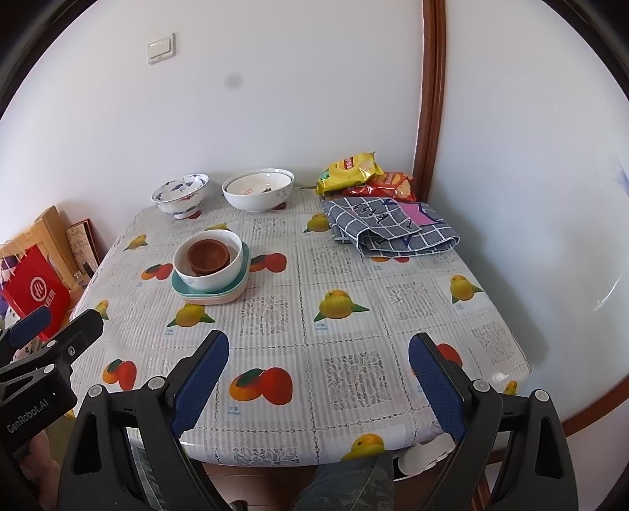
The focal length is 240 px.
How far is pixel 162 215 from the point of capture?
619 millimetres

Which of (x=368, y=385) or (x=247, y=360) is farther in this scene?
(x=247, y=360)

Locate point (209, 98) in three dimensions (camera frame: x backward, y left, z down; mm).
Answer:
(-518, 317, -489)

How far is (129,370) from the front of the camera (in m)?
0.267

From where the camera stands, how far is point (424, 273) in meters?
0.437

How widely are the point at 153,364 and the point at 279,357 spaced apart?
203 millimetres

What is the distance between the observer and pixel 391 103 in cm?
60.2

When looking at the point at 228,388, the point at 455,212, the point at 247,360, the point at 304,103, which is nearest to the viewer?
the point at 228,388

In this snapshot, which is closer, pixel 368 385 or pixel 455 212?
pixel 368 385

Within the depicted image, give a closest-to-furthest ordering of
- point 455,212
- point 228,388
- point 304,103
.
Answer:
1. point 228,388
2. point 304,103
3. point 455,212

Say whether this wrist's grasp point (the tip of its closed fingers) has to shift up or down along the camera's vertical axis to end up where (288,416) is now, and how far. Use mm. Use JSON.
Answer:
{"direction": "down", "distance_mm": 143}

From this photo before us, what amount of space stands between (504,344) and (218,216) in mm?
698

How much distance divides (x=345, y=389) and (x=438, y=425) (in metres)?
0.136

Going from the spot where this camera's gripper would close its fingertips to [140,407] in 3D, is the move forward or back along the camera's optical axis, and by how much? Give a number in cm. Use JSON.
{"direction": "back", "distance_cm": 7.6}

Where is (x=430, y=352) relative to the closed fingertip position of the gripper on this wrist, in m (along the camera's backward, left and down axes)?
(0.037, -0.046, 0.000)

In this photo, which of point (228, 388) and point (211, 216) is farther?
point (211, 216)

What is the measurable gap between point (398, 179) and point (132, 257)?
2.366 feet

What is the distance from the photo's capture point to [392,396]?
0.887 feet

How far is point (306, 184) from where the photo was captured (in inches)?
29.48

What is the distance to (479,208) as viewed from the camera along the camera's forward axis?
0.527 metres

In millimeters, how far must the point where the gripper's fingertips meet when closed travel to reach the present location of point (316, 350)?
209

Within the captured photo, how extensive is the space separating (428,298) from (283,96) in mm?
639

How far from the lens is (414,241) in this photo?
47.9cm

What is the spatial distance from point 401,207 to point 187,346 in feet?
1.717

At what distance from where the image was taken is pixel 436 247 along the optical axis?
1.528ft

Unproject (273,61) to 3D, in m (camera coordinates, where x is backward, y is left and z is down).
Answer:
(-0.483, 0.129, -0.574)

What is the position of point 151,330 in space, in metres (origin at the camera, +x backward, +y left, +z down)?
(-0.328, 0.283, 0.105)
